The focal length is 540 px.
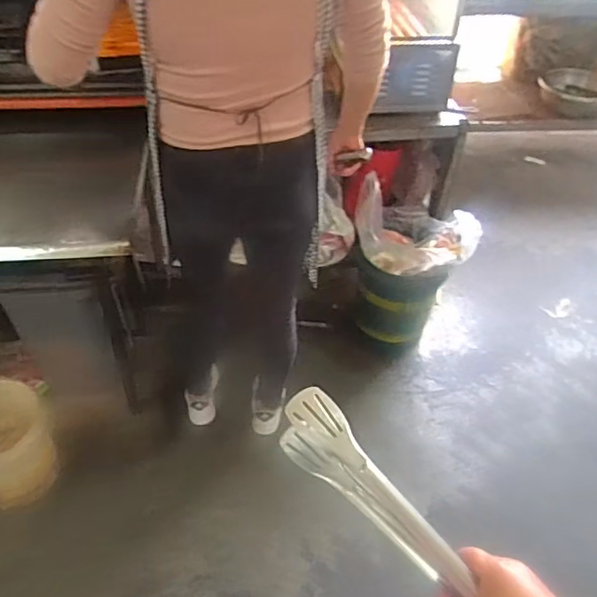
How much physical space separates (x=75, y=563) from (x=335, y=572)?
667mm

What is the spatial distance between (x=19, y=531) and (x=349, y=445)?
1295mm

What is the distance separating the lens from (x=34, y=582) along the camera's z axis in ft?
4.271

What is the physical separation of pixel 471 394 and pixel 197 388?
929 mm

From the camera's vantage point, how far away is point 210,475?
153.5 centimetres

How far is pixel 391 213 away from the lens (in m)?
1.942

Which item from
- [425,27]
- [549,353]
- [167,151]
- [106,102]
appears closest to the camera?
[167,151]

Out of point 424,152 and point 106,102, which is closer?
point 106,102

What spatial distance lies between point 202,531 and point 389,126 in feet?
4.444

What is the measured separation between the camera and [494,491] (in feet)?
5.658

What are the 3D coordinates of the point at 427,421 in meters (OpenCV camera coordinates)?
(0.427, 0.416, 1.798)

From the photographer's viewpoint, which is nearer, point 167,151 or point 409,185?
point 167,151

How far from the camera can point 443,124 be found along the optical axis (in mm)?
1746

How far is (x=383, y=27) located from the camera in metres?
0.999

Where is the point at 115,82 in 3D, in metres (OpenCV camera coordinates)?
(-0.486, -0.569, 1.458)

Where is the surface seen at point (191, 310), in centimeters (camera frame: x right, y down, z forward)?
(-31.3, 3.8, 156.7)

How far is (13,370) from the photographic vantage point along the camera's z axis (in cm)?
177.4

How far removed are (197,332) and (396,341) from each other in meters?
0.717

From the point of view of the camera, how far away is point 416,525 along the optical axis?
1.555ft

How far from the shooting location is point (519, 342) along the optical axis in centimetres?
208.6

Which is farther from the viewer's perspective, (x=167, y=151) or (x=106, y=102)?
(x=106, y=102)

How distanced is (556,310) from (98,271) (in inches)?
68.24

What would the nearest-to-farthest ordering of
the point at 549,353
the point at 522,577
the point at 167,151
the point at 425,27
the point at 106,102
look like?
the point at 522,577, the point at 167,151, the point at 106,102, the point at 425,27, the point at 549,353
